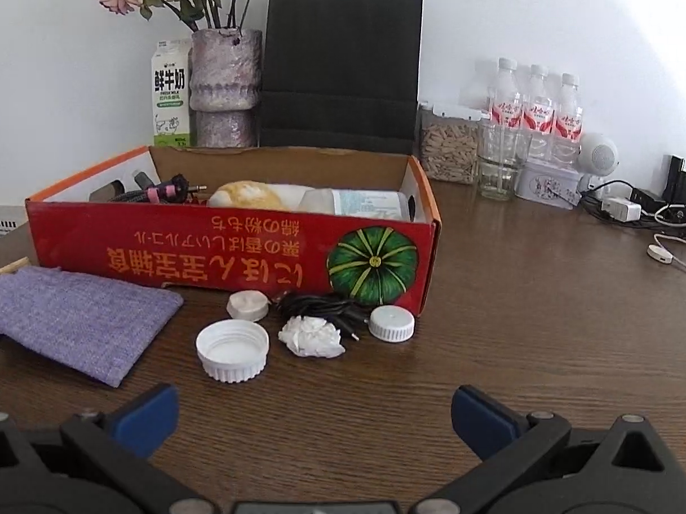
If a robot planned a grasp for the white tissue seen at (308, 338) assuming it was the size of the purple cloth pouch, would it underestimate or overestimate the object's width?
Overestimate
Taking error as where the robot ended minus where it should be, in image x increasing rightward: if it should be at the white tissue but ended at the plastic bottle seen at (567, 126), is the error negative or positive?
Positive
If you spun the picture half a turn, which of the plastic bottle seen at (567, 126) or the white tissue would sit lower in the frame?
The plastic bottle
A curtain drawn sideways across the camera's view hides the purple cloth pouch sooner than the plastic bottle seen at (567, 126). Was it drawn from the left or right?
Left
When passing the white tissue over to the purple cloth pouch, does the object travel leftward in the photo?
Yes
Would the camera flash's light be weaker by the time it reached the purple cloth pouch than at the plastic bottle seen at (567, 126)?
No
